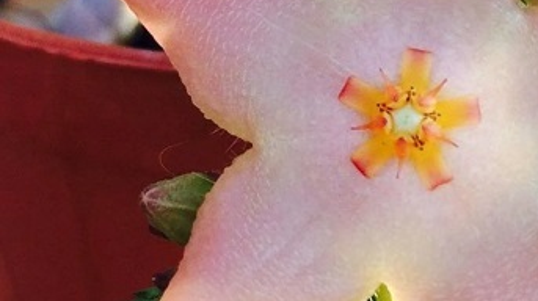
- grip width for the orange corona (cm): 1
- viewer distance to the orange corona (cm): 14
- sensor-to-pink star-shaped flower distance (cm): 14
